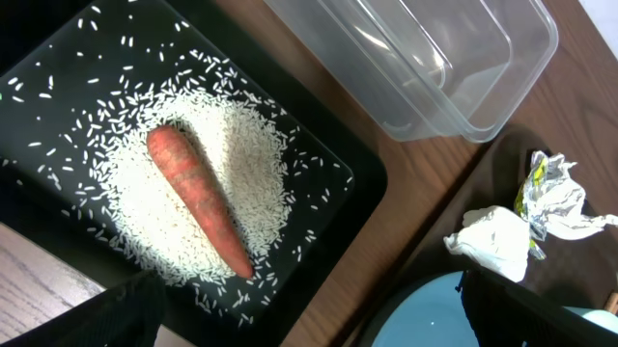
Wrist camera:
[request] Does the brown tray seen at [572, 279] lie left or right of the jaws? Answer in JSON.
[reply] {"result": "right"}
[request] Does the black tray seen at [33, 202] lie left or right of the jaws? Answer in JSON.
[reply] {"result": "left"}
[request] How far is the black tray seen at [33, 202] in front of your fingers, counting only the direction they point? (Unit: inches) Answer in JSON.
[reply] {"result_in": 4.2}
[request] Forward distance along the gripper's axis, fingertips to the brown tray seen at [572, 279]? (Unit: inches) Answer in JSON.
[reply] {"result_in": 8.3}
